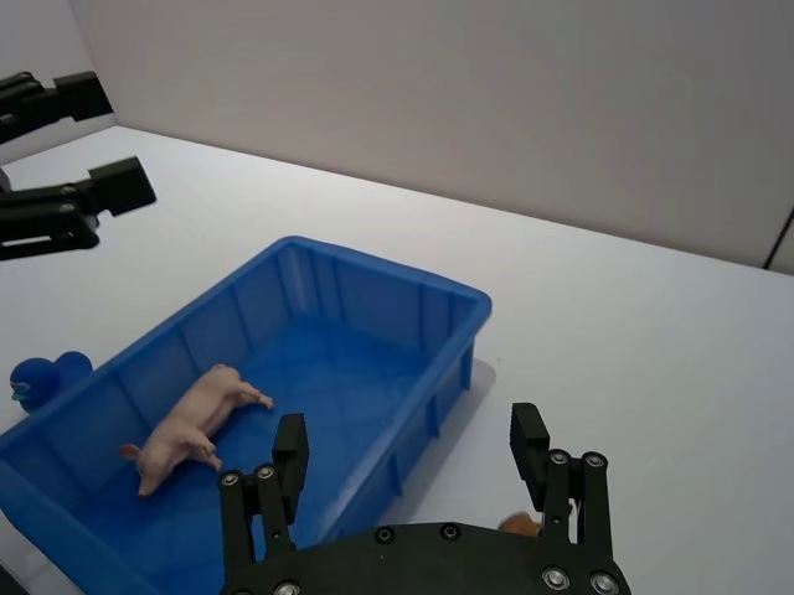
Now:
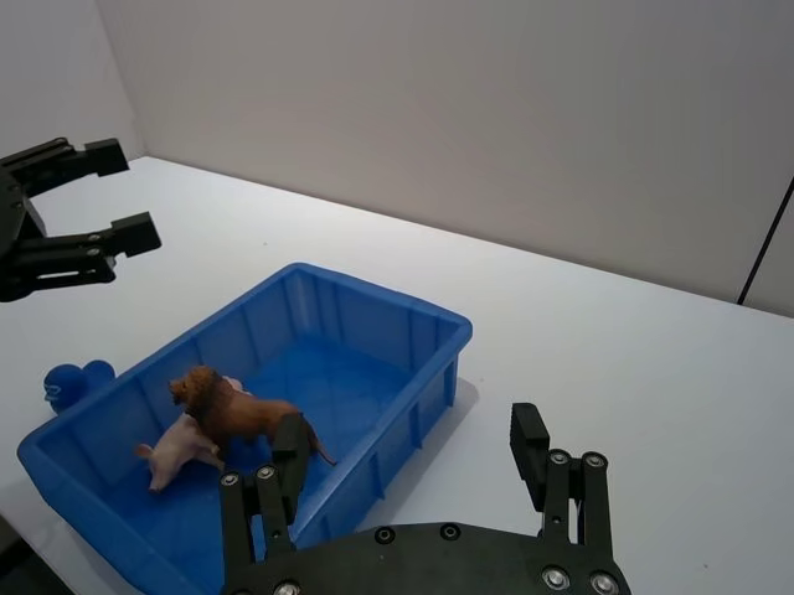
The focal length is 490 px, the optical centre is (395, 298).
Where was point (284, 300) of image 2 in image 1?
[278, 278]
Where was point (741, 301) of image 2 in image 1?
[767, 265]
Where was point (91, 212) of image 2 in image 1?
hidden
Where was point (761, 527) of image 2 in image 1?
out of view
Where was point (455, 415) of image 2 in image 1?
[472, 400]
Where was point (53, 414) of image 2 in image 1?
[24, 415]
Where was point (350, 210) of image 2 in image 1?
[343, 179]
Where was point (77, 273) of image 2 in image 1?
moved
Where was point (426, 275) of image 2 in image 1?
[429, 247]
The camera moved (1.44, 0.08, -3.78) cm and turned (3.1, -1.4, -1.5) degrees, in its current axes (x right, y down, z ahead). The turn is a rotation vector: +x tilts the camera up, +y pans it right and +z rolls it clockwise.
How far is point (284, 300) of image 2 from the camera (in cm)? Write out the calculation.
In image 1: (278, 278)
Lens distortion: small
Without the rotation = (278, 278) rotated by (-3.1, 1.4, 1.5) degrees = (291, 302)
Parallax in x = 291 − 284 = 7 px, too small to triangulate
Estimated depth ≈ 42.0 cm
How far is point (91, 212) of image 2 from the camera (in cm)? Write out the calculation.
In image 1: hidden, so can't triangulate
Estimated depth ≈ 69.3 cm
